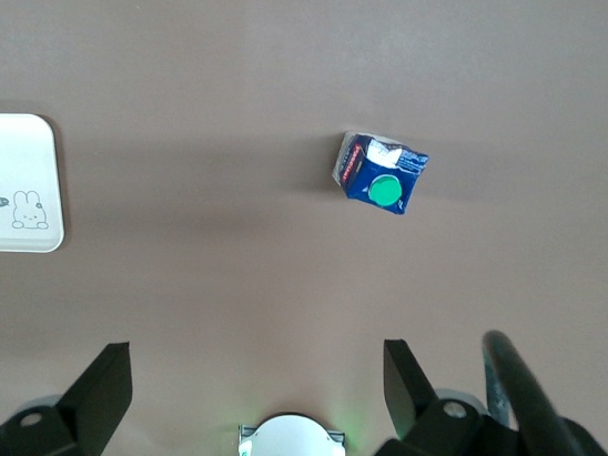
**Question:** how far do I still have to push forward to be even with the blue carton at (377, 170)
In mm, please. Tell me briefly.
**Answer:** About 280 mm, forward only.

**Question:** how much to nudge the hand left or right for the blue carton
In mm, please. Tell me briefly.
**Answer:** Something like 107 mm to the right.

